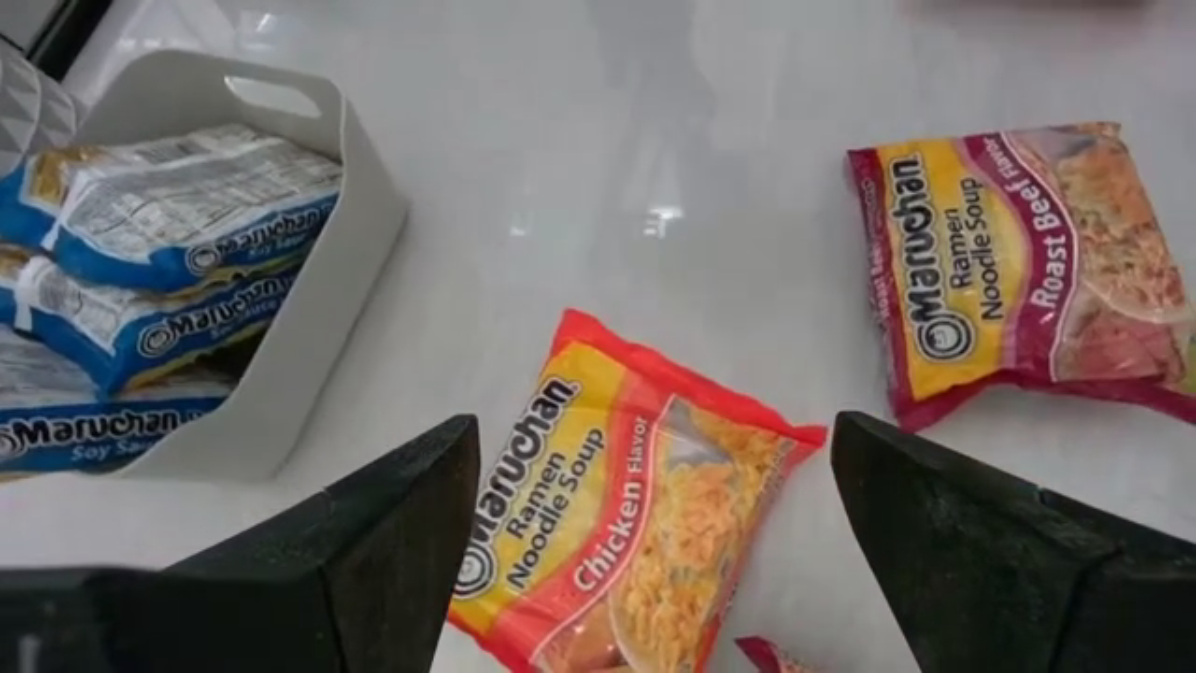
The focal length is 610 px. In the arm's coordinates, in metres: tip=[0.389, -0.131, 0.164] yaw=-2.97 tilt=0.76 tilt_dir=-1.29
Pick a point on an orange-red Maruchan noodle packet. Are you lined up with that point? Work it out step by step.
Orange-red Maruchan noodle packet: pixel (645, 464)
Spot straight below the gripper: (666, 529)
Gap right in the image ≈ -0.008 m
Gap up in the image ≈ 0.025 m
Image right, in the arm's axes = (cos(yaw), sin(yaw)) = (cos(-2.97), sin(-2.97)) = (-0.985, -0.171)
Image up, in the arm's axes = (-sin(yaw), cos(yaw)) = (0.171, -0.985)
Move = gap right × image right + gap up × image up = -0.008 × (-0.985, -0.171) + 0.025 × (0.171, -0.985) = (0.012, -0.023) m
Goal = tip + move = (0.389, -0.131) + (0.012, -0.023) = (0.401, -0.154) m
Length of the move = √(0.012² + (-0.023)²) = 0.026 m
Lined up (within 0.02 m)? 0.026 ≥ 0.02, so no
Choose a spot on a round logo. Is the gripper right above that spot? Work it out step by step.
Round logo: pixel (475, 576)
Spot straight below the gripper: (666, 529)
Gap right in the image ≈ -0.075 m
Gap up in the image ≈ -0.016 m
Image right, in the arm's axes = (cos(yaw), sin(yaw)) = (cos(-2.97), sin(-2.97)) = (-0.985, -0.171)
Image up, in the arm's axes = (-sin(yaw), cos(yaw)) = (0.171, -0.985)
Move = gap right × image right + gap up × image up = -0.075 × (-0.985, -0.171) + (-0.016) × (0.171, -0.985) = (0.071, 0.029) m
Goal = tip + move = (0.389, -0.131) + (0.071, 0.029) = (0.460, -0.102) m
Length of the move = √(0.071² + 0.029²) = 0.077 m
Lined up (within 0.02 m)? 0.077 ≥ 0.02, so no
